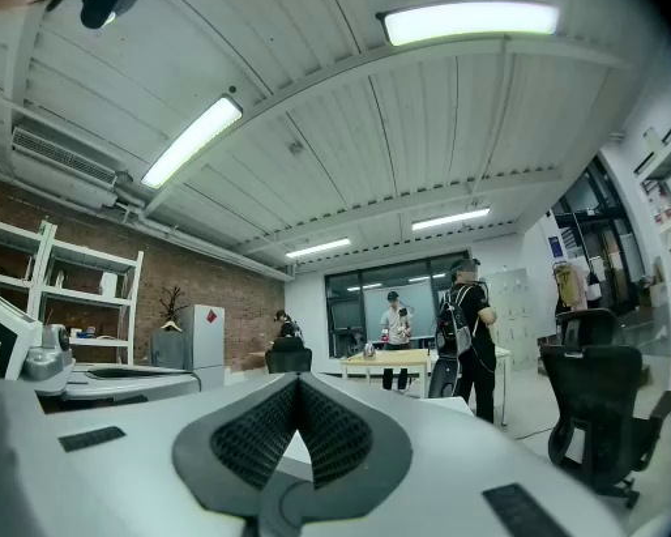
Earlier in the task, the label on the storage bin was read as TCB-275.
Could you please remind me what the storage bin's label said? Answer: The storage bin's label said TCB-275.
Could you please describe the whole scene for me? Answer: This is a wide-angle view of an indoor workspace with a white corrugated ceiling, bright strip lights and a brick wall on the left. Three people are in the background near a light-coloured table, one of them wearing a backpack, and there are black office chairs and white shelves around the room. A pale surface with a dark, mesh-textured gripper part fills the foreground.
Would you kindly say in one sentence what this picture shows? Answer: It shows a fisheye view of a workshop-like office with a few people, a table, chairs and shelving, seen from behind a dark gripper part on a pale surface.
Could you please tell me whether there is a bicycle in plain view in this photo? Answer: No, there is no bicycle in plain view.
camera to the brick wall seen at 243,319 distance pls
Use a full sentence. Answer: The camera is separated from the brick wall seen at 243,319 by 3.58 meters.
